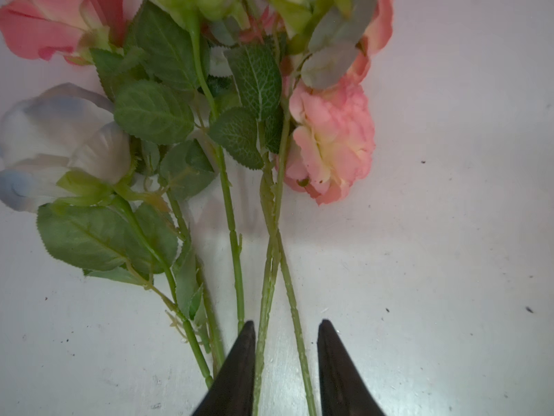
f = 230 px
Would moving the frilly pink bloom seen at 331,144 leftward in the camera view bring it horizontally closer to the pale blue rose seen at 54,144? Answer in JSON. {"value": "yes"}
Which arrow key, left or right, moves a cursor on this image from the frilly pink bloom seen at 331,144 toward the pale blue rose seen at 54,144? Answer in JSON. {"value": "left"}
